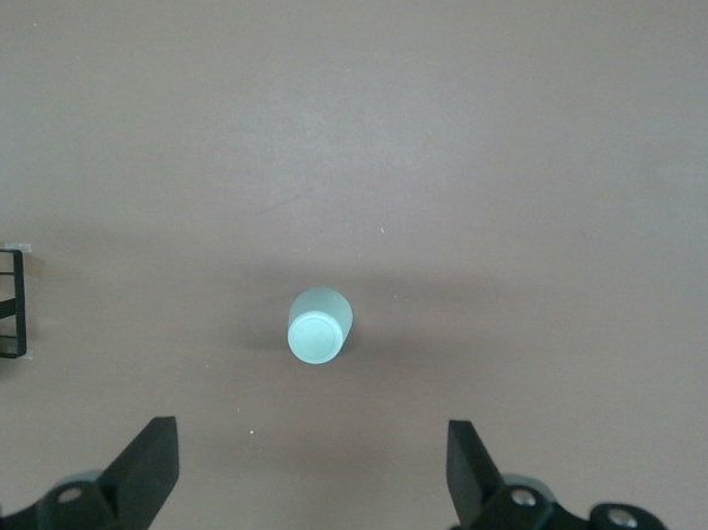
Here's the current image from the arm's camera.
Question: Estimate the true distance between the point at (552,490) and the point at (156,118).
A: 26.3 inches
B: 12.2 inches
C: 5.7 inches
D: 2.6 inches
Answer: A

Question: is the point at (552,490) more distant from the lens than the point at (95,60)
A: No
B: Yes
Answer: B

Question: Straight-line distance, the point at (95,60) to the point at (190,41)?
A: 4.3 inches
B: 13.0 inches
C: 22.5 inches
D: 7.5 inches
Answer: A

